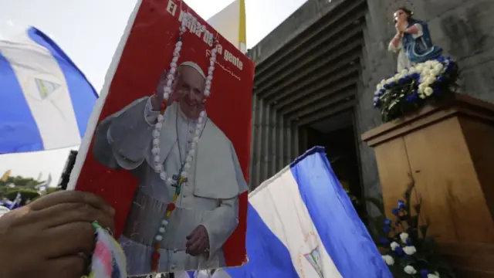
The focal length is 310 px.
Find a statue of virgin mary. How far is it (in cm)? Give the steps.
Location: (412, 40)
Endpoints: (400, 8), (420, 62)
Apparent size = sqrt((420 - 400)^2 + (62 - 8)^2) = 58 px
Physical size ≈ 49.0 cm
Depth = focal length * physical size / apparent size = 310 * 49.0 / 58 = 261.9 cm
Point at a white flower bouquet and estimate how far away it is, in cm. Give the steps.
Location: (415, 87)
Endpoints: (374, 106), (458, 67)
Apparent size = sqrt((458 - 374)^2 + (106 - 67)^2) = 93 px
Physical size ≈ 68.6 cm
Depth = focal length * physical size / apparent size = 310 * 68.6 / 93 = 228.7 cm
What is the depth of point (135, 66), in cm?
120.3
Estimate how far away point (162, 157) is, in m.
1.239
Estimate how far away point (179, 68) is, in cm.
129.2
